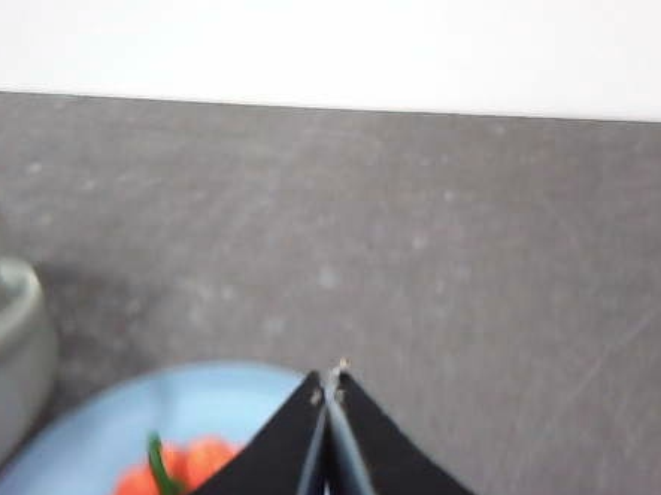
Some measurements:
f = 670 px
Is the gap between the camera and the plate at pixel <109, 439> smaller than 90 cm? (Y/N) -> Y.
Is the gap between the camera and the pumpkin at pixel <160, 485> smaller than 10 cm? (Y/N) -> N.
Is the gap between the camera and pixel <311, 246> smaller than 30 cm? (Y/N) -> N.
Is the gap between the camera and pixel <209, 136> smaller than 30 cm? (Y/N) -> N.
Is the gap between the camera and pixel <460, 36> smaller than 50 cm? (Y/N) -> N.
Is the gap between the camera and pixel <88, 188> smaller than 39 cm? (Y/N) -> N.
